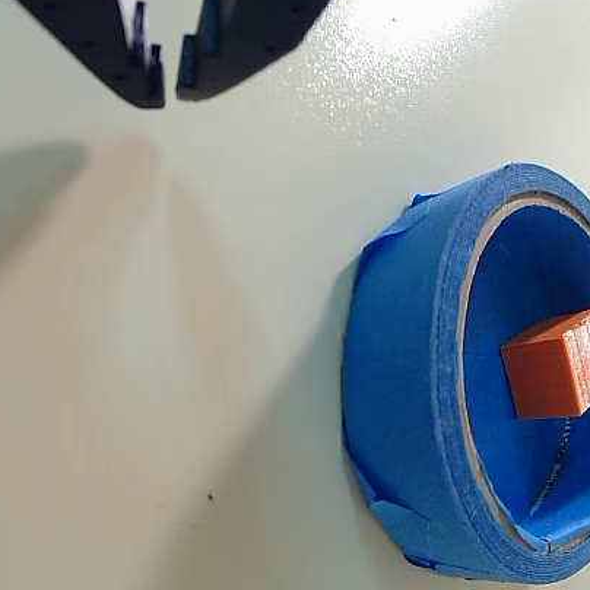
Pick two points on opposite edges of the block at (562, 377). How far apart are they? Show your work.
Actual size ~ 1.4 cm
Edges: (547, 320), (572, 416)
Size in pixels = sqrt((572 - 547)**2 + (416 - 320)**2) = 99 px
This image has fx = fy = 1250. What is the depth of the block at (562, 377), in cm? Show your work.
Depth = focal length * actual size / size in pixels = 1250 * 1.4 / 99 = 17.7 cm
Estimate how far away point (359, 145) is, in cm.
16.9
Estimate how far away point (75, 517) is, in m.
0.135
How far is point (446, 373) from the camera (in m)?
0.154
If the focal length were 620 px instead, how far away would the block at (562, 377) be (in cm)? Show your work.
Depth = focal length * actual size / size in pixels = 620 * 1.4 / 99 = 8.8 cm
